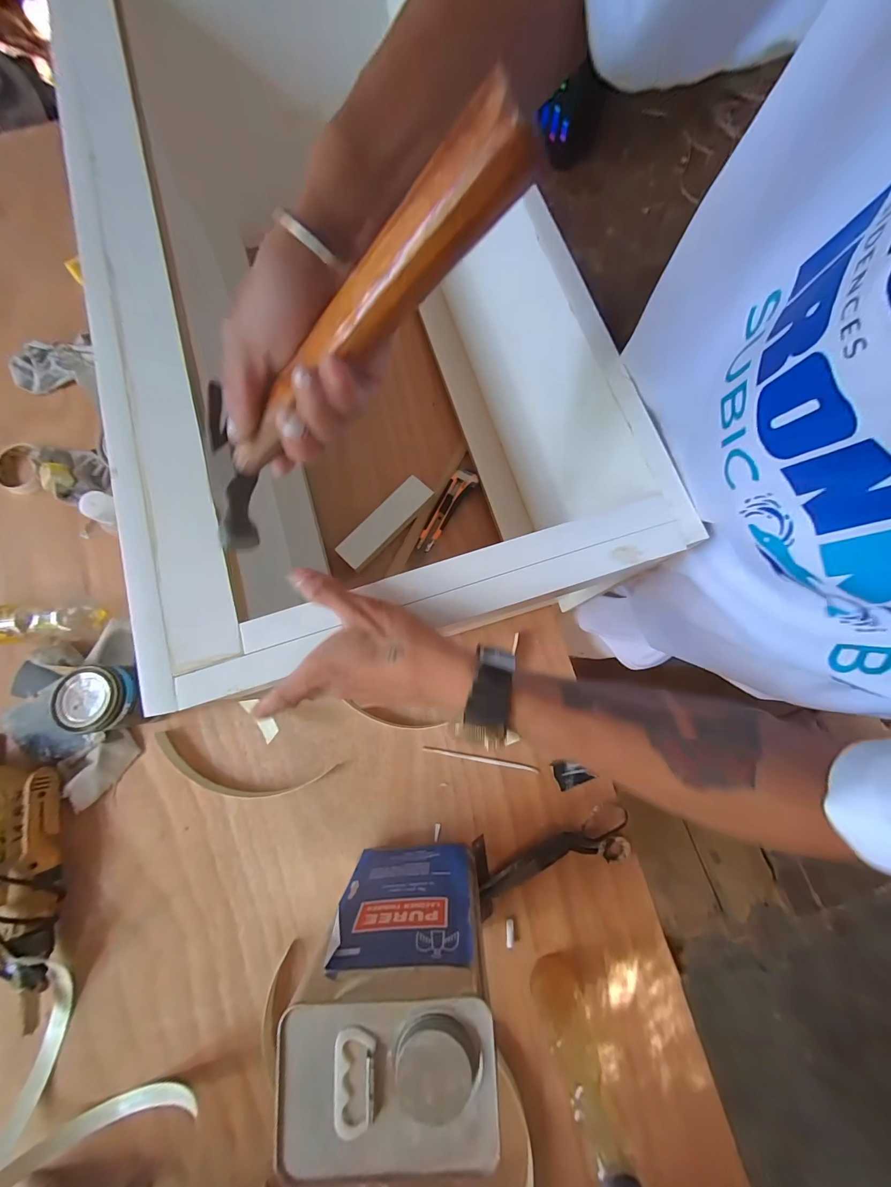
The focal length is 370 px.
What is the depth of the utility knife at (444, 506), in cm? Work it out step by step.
Edges: (472, 470), (416, 548)
True size across the line of sight ~ 15.1 cm
Size in the image = sqrt((472 - 416)**2 + (548 - 470)**2) = 96 px
Distance from the camera = focal length * true size / size in the image = 370 * 15.1 / 96 = 58.2 cm
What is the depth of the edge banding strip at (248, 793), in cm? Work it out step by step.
Edges: (155, 734), (341, 767)
True size across the line of sight ~ 26.3 cm
Size in the image = sqrt((341 - 155)**2 + (767 - 734)**2) = 189 px
Distance from the camera = focal length * true size / size in the image = 370 * 26.3 / 189 = 51.5 cm
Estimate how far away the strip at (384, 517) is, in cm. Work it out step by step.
Edges: (344, 561), (425, 484)
True size across the line of sight ~ 17.4 cm
Size in the image = sqrt((425 - 344)**2 + (561 - 484)**2) = 112 px
Distance from the camera = focal length * true size / size in the image = 370 * 17.4 / 112 = 57.5 cm
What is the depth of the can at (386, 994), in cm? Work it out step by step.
Edges: (386, 847), (386, 1181)
True size across the line of sight ~ 33.8 cm
Size in the image = 1181 - 847 = 334 px
Distance from the camera = focal length * true size / size in the image = 370 * 33.8 / 334 = 37.4 cm
